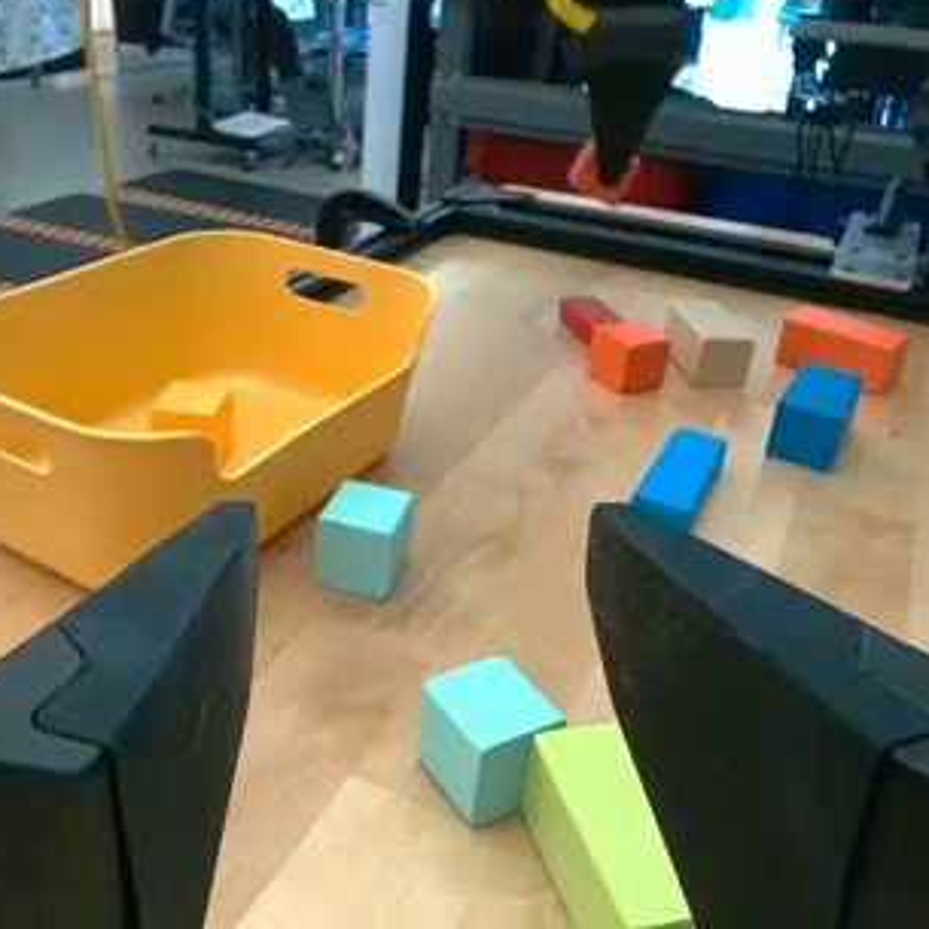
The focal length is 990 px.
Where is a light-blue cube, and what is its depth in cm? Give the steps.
Position in the image: (488, 711)
Endpoints: (429, 682), (526, 779)
Size in pixels = √((526 − 429)² + (779 − 682)²) = 137 px
Real size ≈ 3.7 cm
Distance from the camera = focal length × real size ÷ size in pixels = 990 × 3.7 ÷ 137 = 26.7 cm
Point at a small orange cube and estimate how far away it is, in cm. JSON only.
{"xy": [196, 406], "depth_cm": 48.5}
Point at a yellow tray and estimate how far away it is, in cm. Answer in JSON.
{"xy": [50, 363], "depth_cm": 43.6}
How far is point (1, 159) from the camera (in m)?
4.590
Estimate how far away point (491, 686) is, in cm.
28.5
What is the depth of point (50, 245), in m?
3.523
